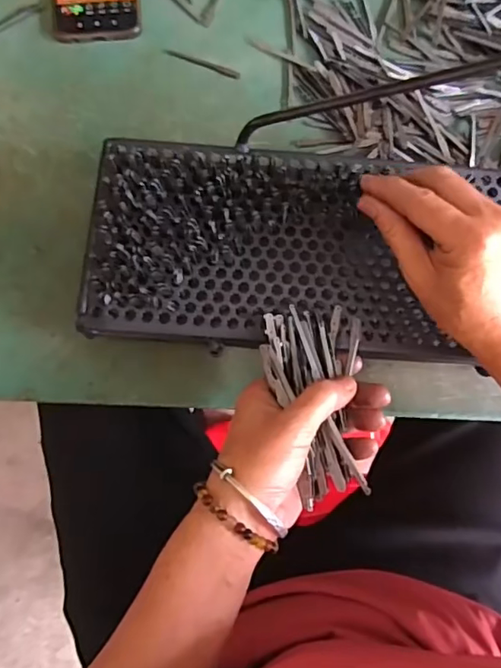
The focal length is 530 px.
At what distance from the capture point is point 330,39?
460mm

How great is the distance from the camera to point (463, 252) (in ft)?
0.946

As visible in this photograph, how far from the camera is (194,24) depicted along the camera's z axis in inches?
18.49

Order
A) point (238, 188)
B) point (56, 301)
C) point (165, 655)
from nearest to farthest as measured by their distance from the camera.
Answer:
1. point (165, 655)
2. point (238, 188)
3. point (56, 301)

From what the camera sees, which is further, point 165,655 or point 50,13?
point 50,13

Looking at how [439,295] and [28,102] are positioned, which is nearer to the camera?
[439,295]

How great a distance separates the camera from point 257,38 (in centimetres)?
46.8

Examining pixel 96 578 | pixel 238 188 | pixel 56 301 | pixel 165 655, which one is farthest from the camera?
pixel 96 578

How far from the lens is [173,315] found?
36.7 centimetres

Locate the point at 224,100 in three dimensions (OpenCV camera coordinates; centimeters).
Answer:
(-2.3, -20.9, 46.4)

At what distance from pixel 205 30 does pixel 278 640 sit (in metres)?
0.489

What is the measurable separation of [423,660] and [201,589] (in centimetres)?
11.8

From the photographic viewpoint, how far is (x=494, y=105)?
455 mm

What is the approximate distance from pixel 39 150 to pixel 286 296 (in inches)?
9.92

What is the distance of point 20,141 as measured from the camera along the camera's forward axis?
446 mm

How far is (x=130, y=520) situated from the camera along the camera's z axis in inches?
20.70

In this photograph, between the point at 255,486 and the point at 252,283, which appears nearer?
the point at 255,486

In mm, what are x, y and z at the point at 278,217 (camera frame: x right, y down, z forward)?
(20, -84, 380)

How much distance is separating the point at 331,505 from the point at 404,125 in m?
0.349

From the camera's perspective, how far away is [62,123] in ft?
1.490

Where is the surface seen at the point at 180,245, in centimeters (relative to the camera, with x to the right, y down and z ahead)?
(-4.8, -6.2, 36.9)

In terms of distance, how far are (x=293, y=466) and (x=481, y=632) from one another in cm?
19.7

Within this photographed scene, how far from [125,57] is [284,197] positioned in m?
0.219
